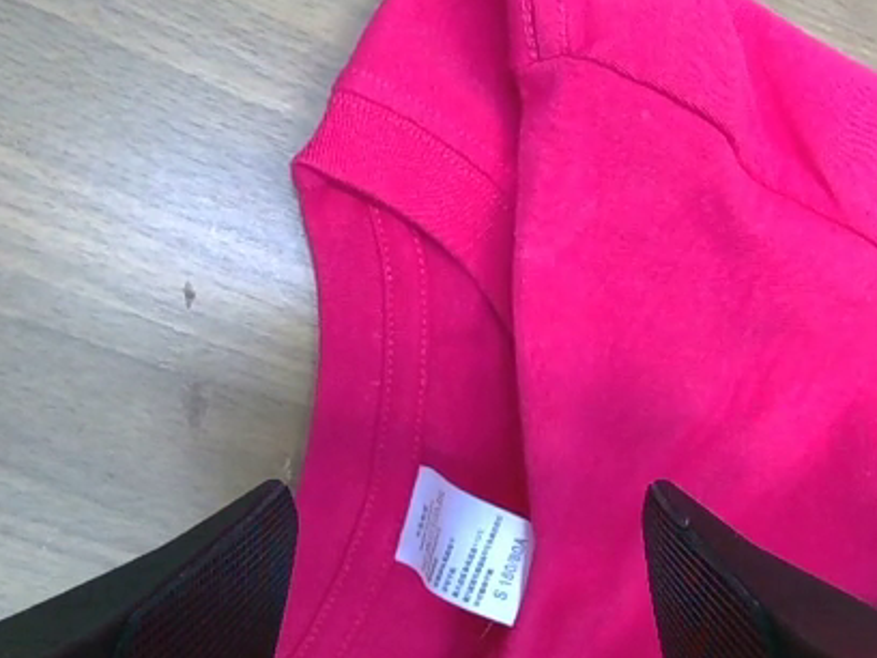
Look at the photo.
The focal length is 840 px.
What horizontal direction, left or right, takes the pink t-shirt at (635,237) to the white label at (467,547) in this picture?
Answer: Left.
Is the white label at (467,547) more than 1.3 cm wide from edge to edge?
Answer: Yes.
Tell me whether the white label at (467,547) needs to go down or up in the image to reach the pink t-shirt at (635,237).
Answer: Up.
